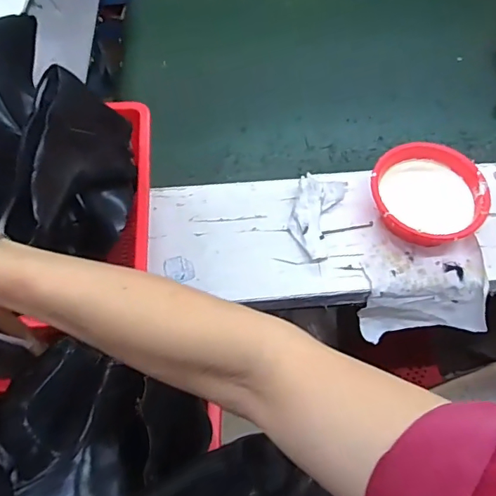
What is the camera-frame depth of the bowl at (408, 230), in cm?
80.8
